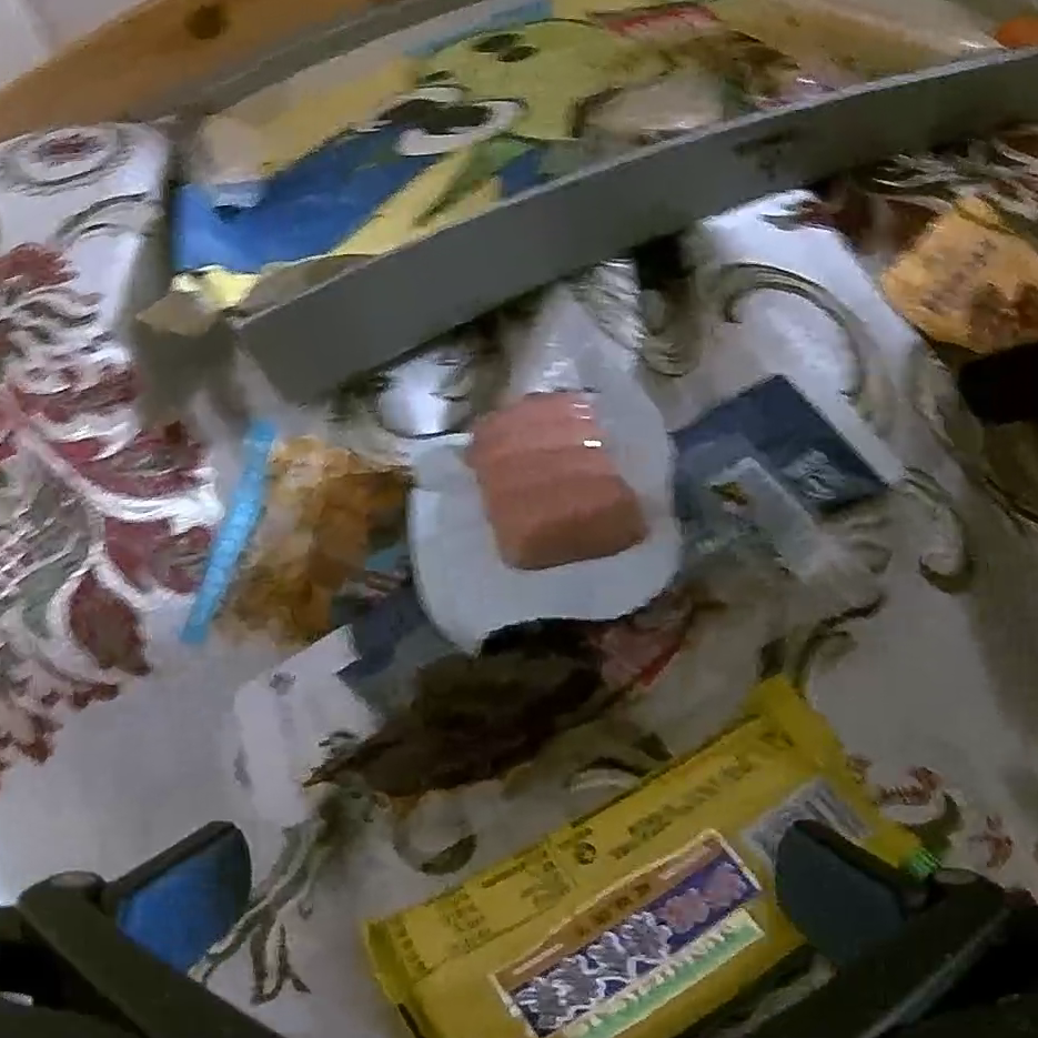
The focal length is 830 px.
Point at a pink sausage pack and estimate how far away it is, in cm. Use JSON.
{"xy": [558, 494], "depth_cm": 17.8}
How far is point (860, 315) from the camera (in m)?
0.203
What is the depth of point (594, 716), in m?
0.171
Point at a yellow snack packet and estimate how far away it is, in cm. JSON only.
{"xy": [620, 916], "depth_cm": 15.1}
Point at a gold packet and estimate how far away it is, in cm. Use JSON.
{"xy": [969, 283], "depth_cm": 20.7}
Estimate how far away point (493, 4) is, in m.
0.350
